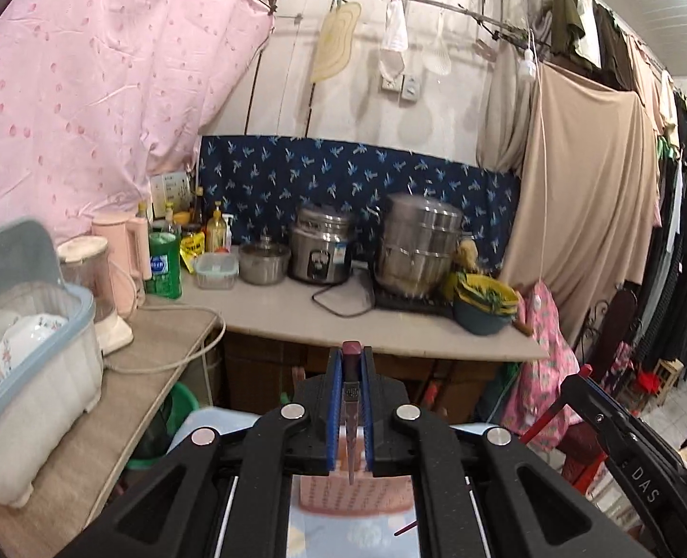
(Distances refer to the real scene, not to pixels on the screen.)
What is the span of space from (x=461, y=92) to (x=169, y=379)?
1.56m

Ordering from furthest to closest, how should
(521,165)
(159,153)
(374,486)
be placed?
1. (521,165)
2. (159,153)
3. (374,486)

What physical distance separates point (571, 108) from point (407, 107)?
0.81 meters

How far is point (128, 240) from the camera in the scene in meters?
0.58

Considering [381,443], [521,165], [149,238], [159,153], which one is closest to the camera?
[381,443]

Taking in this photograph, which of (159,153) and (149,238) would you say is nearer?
(149,238)

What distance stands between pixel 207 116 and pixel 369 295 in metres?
1.01

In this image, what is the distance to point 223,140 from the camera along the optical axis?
3.642 feet

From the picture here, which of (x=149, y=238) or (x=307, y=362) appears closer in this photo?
(x=149, y=238)

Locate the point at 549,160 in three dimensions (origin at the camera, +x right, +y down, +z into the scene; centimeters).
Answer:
(88.9, -51.6, 96.4)

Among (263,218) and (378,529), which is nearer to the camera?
(378,529)

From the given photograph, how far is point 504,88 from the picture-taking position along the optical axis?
100.1 centimetres

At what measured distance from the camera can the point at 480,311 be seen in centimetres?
85.7

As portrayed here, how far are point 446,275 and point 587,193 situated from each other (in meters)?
0.83

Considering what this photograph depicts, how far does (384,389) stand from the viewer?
0.10m

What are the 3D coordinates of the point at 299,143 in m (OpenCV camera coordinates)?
(-0.186, -0.563, 1.117)

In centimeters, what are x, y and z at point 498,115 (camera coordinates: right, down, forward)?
(71.7, -76.2, 106.8)

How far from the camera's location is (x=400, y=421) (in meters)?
0.08

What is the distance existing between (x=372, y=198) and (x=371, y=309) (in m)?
0.50

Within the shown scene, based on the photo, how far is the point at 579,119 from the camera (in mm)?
875

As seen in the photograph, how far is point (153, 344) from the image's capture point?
55.2cm

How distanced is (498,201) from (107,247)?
55.27 inches

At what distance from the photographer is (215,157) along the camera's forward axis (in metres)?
1.14
